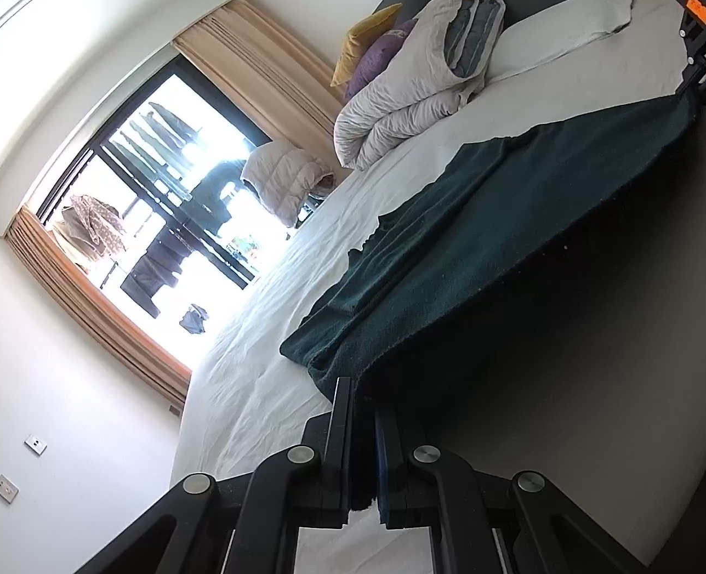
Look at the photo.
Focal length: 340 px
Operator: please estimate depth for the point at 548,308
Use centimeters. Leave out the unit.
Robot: 21.5
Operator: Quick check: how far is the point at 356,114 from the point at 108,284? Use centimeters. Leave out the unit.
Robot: 332.4
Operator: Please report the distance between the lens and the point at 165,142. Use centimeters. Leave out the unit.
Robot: 260.0
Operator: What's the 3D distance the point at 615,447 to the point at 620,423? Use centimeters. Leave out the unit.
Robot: 1.4
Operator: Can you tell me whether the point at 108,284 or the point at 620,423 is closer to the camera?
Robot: point at 620,423
